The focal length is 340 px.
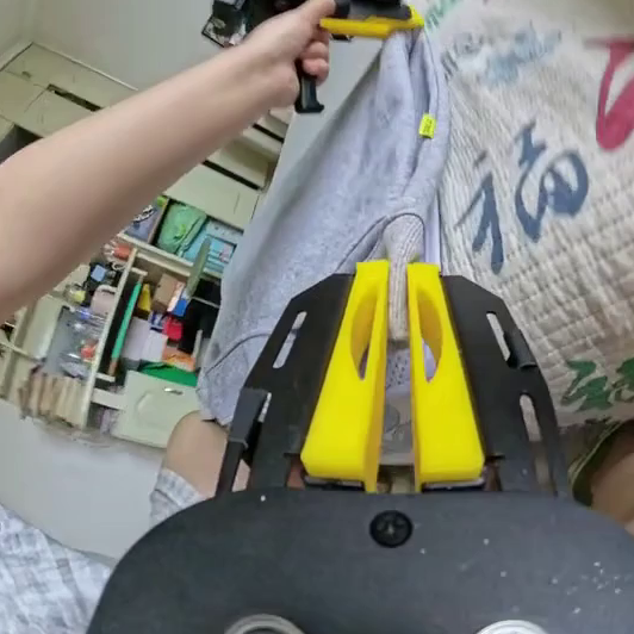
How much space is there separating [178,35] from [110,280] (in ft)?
6.734

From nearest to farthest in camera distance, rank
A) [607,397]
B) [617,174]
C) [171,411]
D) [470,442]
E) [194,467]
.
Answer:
[470,442] < [617,174] < [607,397] < [194,467] < [171,411]

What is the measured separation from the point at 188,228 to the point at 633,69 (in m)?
3.033

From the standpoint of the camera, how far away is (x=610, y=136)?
0.136 metres

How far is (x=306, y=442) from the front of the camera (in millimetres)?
70

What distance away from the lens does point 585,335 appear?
17.9 centimetres

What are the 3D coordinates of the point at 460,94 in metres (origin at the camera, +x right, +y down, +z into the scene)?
(0.143, -0.236, 0.284)

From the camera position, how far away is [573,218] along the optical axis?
0.526ft

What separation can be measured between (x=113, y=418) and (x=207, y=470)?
2.076m

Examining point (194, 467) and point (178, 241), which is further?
point (178, 241)

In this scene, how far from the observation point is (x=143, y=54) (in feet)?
7.525

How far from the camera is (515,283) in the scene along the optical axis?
0.198 meters

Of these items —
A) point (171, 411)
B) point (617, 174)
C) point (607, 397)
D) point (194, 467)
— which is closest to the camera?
point (617, 174)

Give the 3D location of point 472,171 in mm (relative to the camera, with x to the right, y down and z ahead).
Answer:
(131, -126, 250)

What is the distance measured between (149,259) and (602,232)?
9.326 feet

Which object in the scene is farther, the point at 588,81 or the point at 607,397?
the point at 607,397

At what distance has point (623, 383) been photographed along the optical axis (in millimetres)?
193

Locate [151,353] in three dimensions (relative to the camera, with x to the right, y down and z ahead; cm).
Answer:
(-135.3, 31.4, 266.0)

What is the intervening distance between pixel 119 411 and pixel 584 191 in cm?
268.9

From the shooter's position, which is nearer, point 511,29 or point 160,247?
point 511,29

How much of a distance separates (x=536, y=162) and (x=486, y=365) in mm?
199

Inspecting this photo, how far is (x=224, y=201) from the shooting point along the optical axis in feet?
9.678

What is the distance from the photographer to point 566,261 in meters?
0.168
